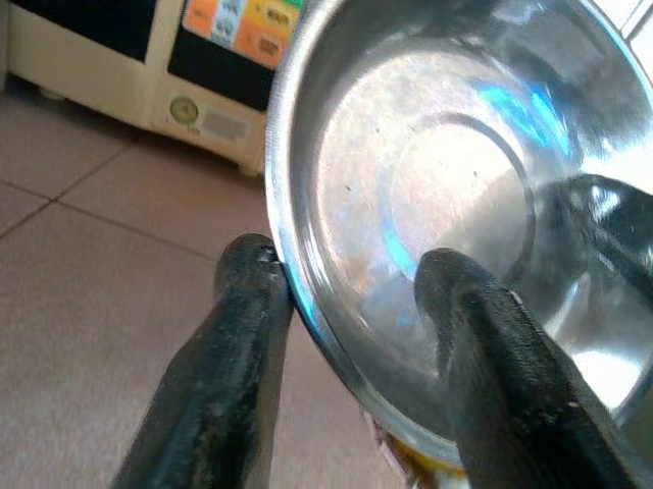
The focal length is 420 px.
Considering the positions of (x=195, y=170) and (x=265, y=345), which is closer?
(x=265, y=345)

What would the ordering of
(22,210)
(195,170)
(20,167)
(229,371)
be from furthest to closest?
(195,170)
(20,167)
(22,210)
(229,371)

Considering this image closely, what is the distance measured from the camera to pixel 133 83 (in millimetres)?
283

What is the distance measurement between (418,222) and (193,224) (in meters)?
0.177

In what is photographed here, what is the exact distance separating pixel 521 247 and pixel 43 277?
209 mm

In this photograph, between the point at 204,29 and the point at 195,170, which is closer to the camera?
the point at 204,29

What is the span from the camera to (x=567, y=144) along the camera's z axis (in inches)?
6.59

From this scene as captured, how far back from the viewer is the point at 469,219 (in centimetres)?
15.2

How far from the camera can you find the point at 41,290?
0.582 feet

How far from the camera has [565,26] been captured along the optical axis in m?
0.151

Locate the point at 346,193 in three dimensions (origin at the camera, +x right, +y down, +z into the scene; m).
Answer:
(0.005, -0.016, 0.127)

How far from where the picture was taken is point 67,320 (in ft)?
0.563

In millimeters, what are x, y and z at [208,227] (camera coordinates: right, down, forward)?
(-81, -11, 275)

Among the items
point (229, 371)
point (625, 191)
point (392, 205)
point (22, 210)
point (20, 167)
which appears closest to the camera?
point (229, 371)

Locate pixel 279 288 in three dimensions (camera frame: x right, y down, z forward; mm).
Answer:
(-10, 9, 78)

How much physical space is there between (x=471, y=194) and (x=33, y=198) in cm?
22.7

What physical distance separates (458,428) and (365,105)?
0.321 ft

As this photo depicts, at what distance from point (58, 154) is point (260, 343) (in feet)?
0.887

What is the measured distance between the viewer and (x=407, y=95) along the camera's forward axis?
0.457 feet

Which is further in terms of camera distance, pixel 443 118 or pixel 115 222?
pixel 115 222

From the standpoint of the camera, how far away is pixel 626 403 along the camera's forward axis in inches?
5.48

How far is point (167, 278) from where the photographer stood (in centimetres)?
21.9

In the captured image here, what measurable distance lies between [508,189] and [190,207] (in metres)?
0.208
